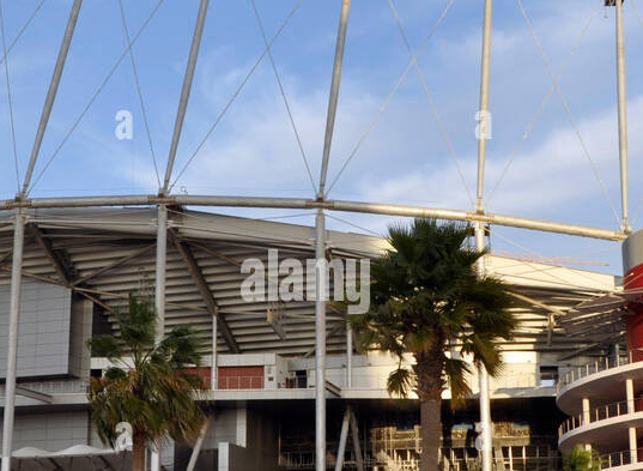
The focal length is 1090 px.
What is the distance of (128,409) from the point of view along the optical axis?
26.6m

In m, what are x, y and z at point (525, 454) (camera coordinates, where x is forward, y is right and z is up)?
(72.09, 13.63, -14.68)

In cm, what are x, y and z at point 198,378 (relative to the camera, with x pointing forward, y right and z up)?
(2846, -326, -377)

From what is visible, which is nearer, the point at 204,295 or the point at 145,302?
the point at 145,302

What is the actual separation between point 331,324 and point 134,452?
36887 mm

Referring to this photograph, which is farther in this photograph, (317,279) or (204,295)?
(204,295)

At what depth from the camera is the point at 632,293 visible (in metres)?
58.6

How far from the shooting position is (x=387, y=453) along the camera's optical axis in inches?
2852

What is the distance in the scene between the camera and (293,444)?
234 feet

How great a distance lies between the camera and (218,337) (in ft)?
238

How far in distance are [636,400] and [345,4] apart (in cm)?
2663

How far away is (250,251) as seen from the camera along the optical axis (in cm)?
6044

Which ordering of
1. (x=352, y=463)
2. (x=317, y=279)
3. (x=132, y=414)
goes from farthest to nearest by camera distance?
(x=352, y=463) → (x=317, y=279) → (x=132, y=414)

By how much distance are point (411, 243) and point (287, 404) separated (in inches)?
1785

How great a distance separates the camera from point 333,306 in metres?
24.0

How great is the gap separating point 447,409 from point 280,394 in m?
14.7

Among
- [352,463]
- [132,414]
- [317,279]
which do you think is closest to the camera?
[132,414]

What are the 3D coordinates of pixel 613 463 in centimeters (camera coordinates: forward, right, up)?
(6112, 1659, -1292)

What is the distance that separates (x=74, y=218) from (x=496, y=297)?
40.5m

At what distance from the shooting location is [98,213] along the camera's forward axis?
59287 millimetres

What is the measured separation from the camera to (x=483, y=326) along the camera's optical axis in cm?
2286

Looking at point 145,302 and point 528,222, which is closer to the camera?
point 145,302

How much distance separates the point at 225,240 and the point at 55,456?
54.8 feet
